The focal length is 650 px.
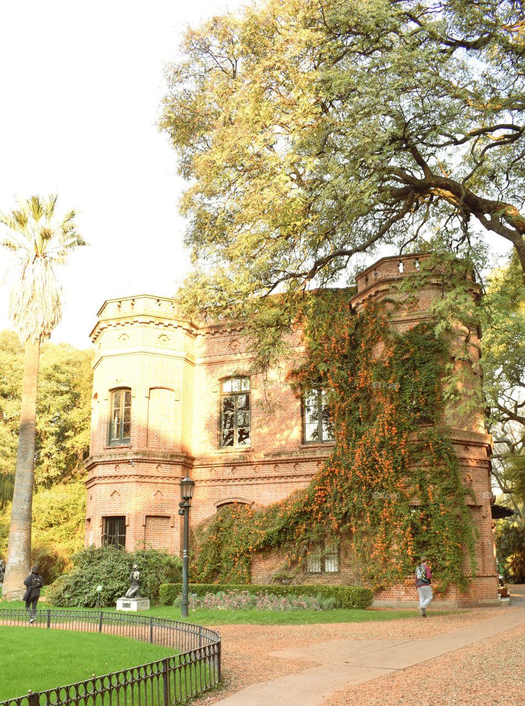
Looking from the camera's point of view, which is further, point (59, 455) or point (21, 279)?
point (59, 455)

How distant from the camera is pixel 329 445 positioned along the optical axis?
2050cm

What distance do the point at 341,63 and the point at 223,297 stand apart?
5230 mm

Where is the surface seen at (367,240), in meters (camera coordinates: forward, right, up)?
(14.59, 2.35, 2.51)

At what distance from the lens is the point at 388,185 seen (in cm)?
1423

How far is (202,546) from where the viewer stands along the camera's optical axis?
2067cm

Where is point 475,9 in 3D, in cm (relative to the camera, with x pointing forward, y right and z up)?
(1138, 372, 600)

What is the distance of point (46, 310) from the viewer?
21.9 meters

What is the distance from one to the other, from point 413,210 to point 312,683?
34.1 ft

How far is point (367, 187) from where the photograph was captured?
36.7 feet

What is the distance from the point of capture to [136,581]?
17.9 metres

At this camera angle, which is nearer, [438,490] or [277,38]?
[277,38]

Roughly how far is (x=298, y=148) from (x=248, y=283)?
109 inches

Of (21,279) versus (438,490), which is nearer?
(438,490)

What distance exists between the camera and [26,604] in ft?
52.0

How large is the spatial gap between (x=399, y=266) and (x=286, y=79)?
7.58 metres

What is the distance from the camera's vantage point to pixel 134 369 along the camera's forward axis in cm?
2194

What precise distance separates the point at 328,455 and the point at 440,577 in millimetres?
4994

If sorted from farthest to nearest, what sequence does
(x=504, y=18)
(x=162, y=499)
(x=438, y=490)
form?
(x=162, y=499) > (x=438, y=490) > (x=504, y=18)

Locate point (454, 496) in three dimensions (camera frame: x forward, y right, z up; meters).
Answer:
(17.30, 5.08, -3.81)

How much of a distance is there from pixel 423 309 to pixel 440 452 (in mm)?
4105

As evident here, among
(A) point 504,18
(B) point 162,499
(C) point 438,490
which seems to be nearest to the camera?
(A) point 504,18

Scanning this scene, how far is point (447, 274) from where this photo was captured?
42.5 feet
